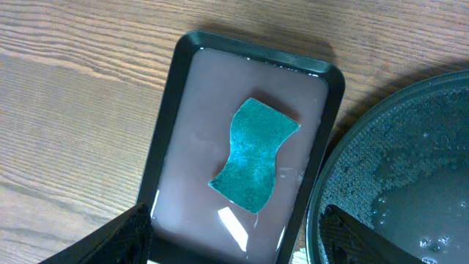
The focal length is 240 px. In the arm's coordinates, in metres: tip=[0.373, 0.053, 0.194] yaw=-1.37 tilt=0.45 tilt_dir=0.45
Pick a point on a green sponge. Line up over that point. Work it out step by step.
Green sponge: at (262, 127)
Going straight down, the gripper lands at: (254, 159)
Offset right in the picture ≈ 0.008 m
Offset up in the picture ≈ 0.036 m
Picture right, in the arm's axes = (cos(yaw), sin(yaw)) = (cos(-1.37), sin(-1.37)) = (0.199, -0.980)
Picture up, in the arm's axes = (-sin(yaw), cos(yaw)) = (0.980, 0.199)
Move = offset right * picture right + offset up * picture up = 0.008 * (0.199, -0.980) + 0.036 * (0.980, 0.199) = (0.037, -0.001) m
New position = tip + move = (0.373, 0.053) + (0.037, -0.001) = (0.410, 0.052) m
Distance to move = sqrt(0.037^2 + (-0.001)^2) = 0.037 m
Lined up already (within 0.02 m)? 0.037 >= 0.02, so no
